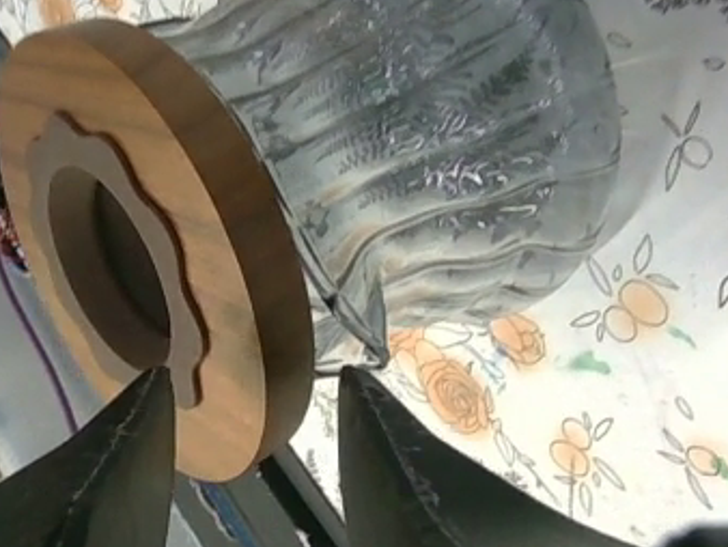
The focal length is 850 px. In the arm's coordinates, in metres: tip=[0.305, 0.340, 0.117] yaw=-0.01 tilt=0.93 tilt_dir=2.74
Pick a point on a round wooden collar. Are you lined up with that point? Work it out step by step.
Round wooden collar: at (154, 235)
Spot straight below the gripper: (263, 381)
Offset right in the picture ~ -0.025 m
Offset up in the picture ~ 0.021 m
Picture right, in the arm's axes = (cos(yaw), sin(yaw)) = (cos(-0.01), sin(-0.01)) = (1.000, -0.010)
Picture up, in the arm's axes = (-sin(yaw), cos(yaw)) = (0.010, 1.000)
Move = offset right * picture right + offset up * picture up = -0.025 * (1.000, -0.010) + 0.021 * (0.010, 1.000) = (-0.025, 0.021) m
Target = tip + move = (0.305, 0.340) + (-0.025, 0.021) = (0.280, 0.361) m
Length of the move = sqrt((-0.025)**2 + 0.021**2) = 0.033 m
Lined up (within 0.02 m)? 0.033 >= 0.02, so no
